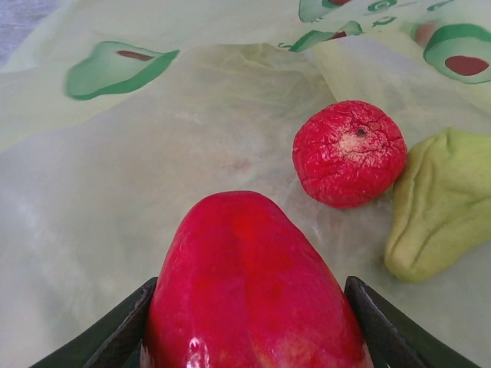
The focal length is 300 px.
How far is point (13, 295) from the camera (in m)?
0.181
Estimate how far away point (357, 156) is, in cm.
15.8
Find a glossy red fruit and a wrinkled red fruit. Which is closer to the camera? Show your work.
Glossy red fruit: at (245, 253), depth ≈ 8.0 cm
Wrinkled red fruit: at (349, 153), depth ≈ 15.9 cm
Compare the depths: 8.0 < 15.9
Closer to the camera: glossy red fruit
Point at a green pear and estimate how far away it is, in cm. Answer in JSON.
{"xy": [441, 203], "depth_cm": 16.3}
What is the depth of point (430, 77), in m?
0.268
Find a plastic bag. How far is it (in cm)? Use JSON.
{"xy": [138, 192], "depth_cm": 21.5}
